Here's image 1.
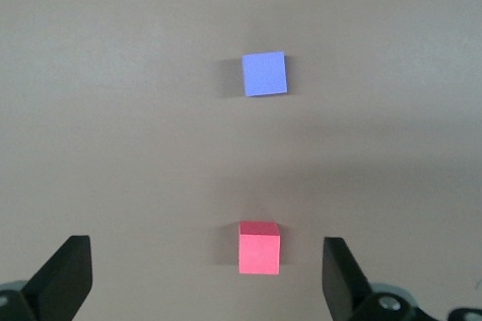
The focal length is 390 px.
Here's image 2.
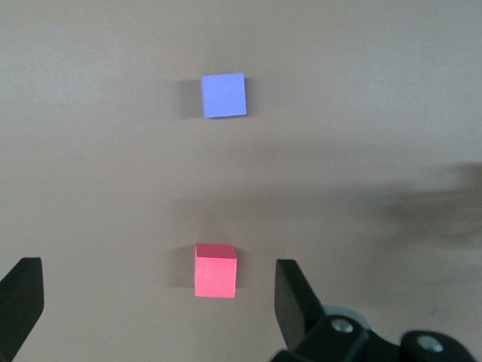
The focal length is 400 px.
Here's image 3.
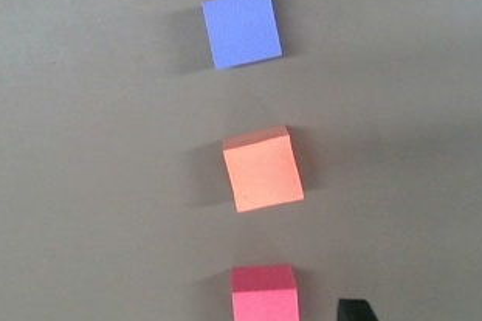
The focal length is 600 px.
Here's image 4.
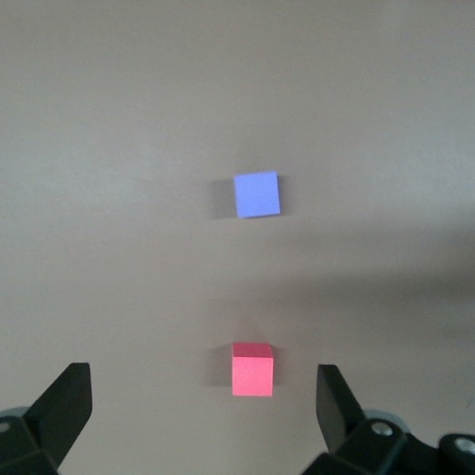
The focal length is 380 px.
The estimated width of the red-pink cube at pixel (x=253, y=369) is 6.5 centimeters.
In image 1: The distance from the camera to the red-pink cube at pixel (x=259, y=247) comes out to 59.9 centimeters.
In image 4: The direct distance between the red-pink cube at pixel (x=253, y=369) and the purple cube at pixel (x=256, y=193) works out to 26.6 centimeters.
